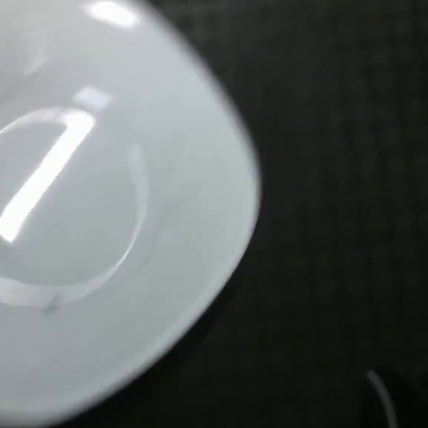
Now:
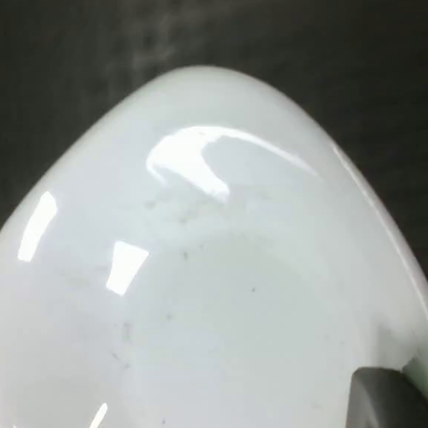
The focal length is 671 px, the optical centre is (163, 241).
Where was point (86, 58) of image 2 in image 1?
out of view
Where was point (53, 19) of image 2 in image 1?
out of view
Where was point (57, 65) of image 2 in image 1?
out of view
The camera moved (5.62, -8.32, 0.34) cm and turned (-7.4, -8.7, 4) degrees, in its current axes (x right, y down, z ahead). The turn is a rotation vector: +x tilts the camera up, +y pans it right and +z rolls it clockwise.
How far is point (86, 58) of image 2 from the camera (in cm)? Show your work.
Same point in image 1: out of view, so can't triangulate
Depth by eye ≈ 22.5 cm
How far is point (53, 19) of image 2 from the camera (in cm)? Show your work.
Same point in image 1: out of view, so can't triangulate
Depth by eye ≈ 22.4 cm
